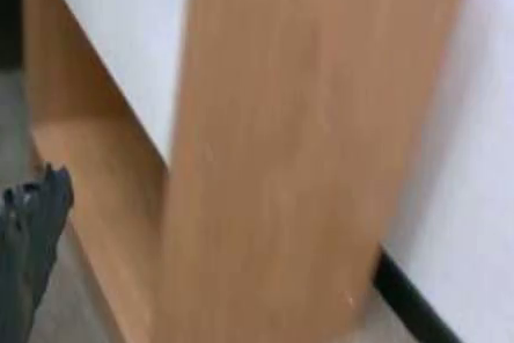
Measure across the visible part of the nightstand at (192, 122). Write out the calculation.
Actual span ≈ 51.2 cm
Endpoints: (27, 73), (401, 185)
Span in pixels = √((401 − 27)² + (185 − 73)²) = 390 px
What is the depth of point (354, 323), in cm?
79.6
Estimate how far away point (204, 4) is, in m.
0.405
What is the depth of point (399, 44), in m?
0.566
